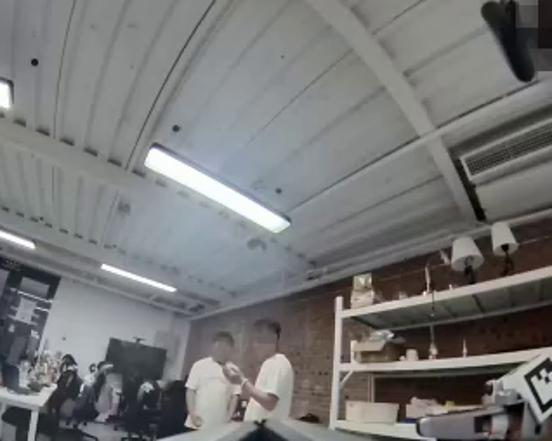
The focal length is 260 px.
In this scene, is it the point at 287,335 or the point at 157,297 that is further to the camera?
the point at 157,297

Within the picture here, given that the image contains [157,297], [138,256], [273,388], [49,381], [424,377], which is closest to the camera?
[273,388]

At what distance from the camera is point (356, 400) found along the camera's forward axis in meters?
2.058

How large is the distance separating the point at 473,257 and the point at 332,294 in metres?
1.789

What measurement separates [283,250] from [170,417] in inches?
97.12

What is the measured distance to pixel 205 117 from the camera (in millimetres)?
1902

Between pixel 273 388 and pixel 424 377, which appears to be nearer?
pixel 273 388

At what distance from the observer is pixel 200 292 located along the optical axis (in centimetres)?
453.6

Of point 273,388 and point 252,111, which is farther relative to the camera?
point 252,111

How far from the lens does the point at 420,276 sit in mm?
2379

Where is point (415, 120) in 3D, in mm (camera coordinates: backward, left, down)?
(-1556, -846, -641)

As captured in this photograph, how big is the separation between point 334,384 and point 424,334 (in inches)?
35.84

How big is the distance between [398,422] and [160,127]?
2971mm

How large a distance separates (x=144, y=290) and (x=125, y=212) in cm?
268.8

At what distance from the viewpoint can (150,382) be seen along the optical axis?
3.089 meters

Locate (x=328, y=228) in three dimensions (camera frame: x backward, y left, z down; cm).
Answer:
(-290.5, -58.1, 7.6)

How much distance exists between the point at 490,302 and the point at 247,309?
3545 millimetres

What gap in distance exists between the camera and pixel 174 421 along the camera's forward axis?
2.205 m

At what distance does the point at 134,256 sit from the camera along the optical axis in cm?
386.8

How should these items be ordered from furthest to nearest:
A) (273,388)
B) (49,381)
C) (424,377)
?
(49,381)
(424,377)
(273,388)

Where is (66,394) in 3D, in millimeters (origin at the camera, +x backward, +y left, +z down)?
(-1783, 2163, 1661)

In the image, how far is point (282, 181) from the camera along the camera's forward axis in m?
2.392

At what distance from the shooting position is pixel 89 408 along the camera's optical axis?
2.311m
